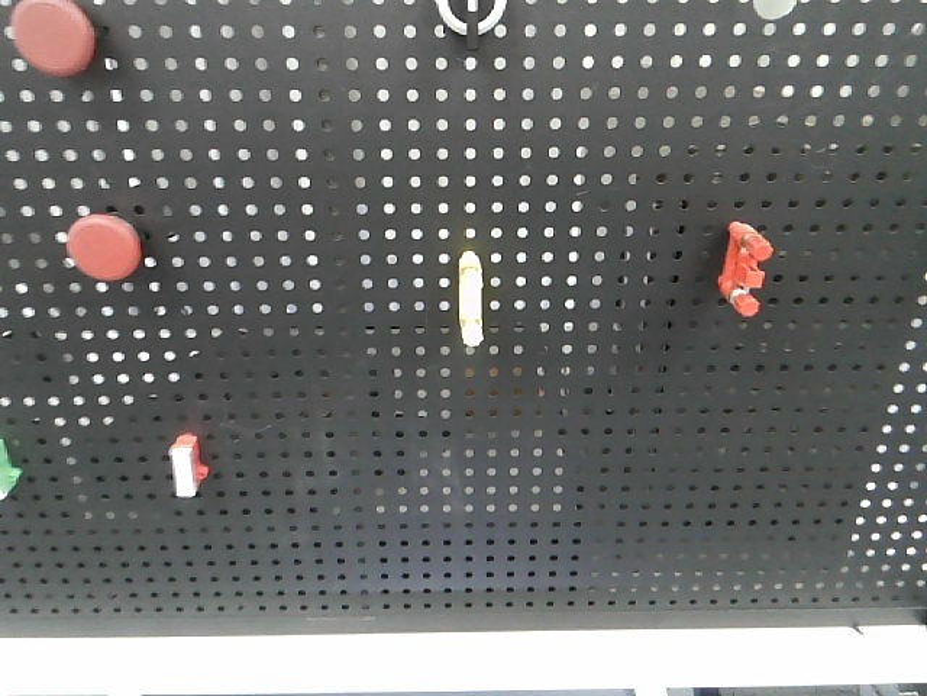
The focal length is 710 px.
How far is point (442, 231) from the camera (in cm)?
42.6
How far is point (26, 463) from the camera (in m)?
0.48
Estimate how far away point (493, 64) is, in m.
0.38
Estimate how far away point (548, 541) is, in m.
0.53
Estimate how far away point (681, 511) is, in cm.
51.9
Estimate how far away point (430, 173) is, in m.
0.41
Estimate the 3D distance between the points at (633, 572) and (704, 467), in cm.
10.6
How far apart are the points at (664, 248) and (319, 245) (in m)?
0.21
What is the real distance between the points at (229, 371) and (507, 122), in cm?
23.5
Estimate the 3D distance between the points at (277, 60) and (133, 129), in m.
0.09
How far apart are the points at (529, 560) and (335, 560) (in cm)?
14.5
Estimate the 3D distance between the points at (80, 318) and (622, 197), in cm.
33.8
